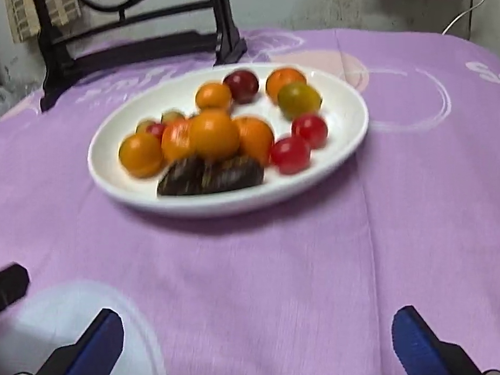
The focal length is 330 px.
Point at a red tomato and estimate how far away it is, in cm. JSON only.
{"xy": [289, 153], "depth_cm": 23.7}
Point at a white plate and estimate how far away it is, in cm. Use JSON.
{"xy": [343, 107], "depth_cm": 29.9}
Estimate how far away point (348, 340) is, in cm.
16.1
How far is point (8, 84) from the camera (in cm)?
119.2
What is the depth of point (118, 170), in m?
0.277
